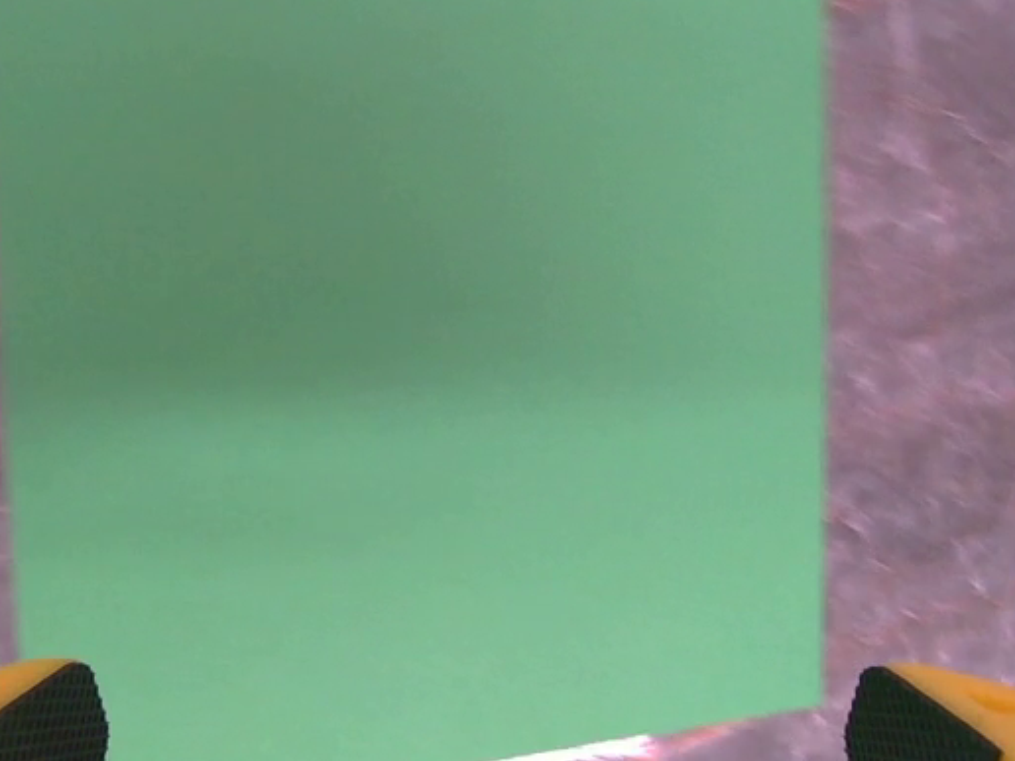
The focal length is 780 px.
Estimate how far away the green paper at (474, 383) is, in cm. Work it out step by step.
True span ≈ 18.8 cm
Edge pixels: (4, 383), (821, 383)
Apparent span = 821 - 4 = 817 px
Depth = focal length × true span / apparent span = 780 × 18.8 / 817 = 17.9 cm
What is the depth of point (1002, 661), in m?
0.222
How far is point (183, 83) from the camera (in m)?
0.154
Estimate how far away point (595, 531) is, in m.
0.184
